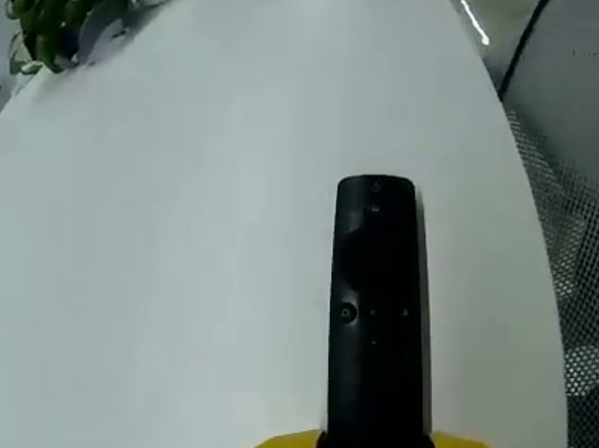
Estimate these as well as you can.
| camera-to-point (429, 44) distance | 9.0 in |
| camera-to-point (180, 290) distance | 6.6 in |
| camera-to-remote seen at (376, 339) distance | 4.4 in |
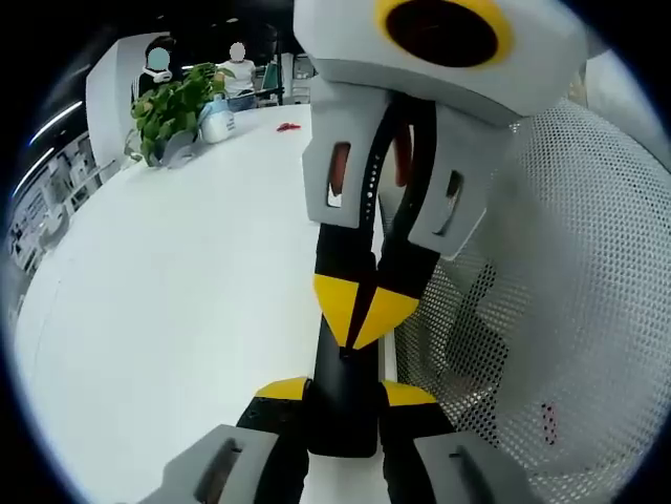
| camera-to-slim black remote control seen at (341, 420) distance | 3.7 in |
| camera-to-point (354, 158) distance | 3.2 in |
| camera-to-point (220, 402) distance | 4.3 in |
